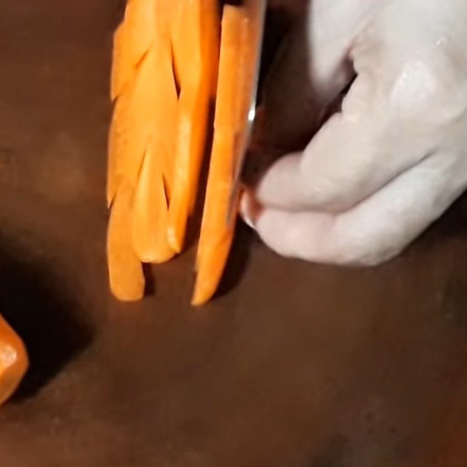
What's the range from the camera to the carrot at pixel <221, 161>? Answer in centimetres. about 60.2 cm
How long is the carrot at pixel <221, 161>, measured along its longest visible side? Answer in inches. about 3.9 in
